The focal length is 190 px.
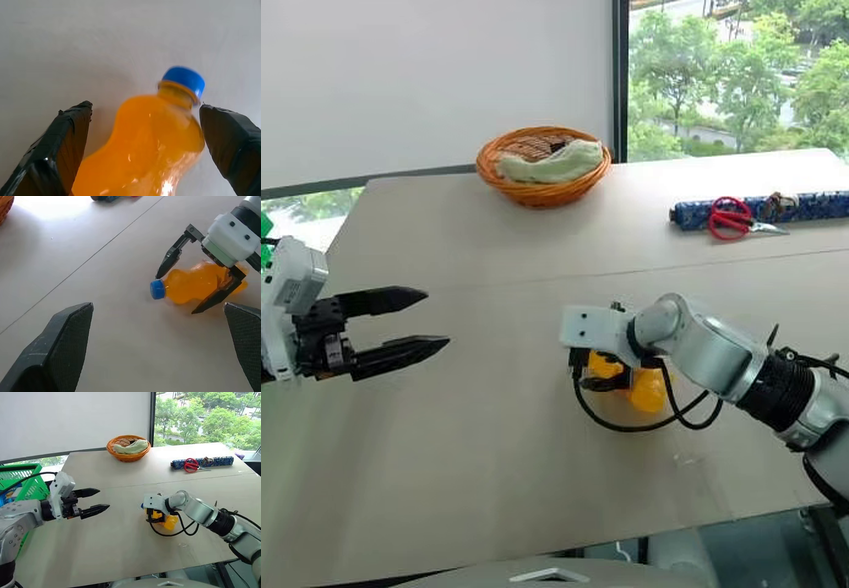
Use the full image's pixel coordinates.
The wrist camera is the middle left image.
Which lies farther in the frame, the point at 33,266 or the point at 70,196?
the point at 70,196

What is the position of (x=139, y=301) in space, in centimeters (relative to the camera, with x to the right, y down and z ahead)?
(1.4, 1.1, 30.2)

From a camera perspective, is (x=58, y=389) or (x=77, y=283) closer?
(x=58, y=389)

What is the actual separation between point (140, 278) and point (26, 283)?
0.192m

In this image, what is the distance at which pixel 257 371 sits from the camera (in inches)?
2.77

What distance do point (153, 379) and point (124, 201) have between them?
47.1cm

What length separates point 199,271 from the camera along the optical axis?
267 millimetres

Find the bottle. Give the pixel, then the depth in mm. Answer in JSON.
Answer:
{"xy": [194, 283], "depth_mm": 265}

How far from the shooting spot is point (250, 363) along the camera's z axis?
0.076 m

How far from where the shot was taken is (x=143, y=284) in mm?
326

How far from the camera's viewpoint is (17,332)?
0.269 m

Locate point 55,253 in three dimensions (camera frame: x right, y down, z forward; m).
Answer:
(-0.144, -0.078, 0.385)

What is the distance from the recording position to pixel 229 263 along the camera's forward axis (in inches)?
7.63

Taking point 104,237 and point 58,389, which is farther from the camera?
point 104,237

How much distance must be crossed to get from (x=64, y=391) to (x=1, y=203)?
1.513 feet

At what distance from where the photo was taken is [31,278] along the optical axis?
1.110 feet

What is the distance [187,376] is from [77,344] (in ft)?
0.620

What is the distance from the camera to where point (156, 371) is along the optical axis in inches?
9.06
